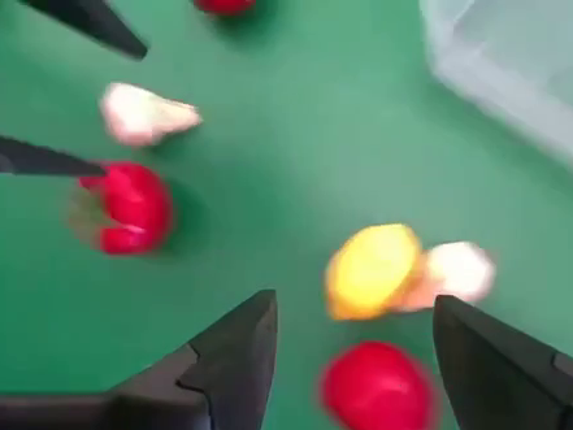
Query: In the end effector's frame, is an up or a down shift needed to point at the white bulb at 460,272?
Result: down
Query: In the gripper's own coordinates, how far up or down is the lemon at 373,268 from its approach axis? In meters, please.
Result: 0.049 meters down
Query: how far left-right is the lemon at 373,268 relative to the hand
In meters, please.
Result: 0.021 meters right
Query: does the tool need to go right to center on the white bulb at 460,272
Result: yes
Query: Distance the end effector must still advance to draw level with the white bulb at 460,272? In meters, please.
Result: 0.132 meters
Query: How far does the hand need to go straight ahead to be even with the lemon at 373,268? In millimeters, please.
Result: 131 millimeters
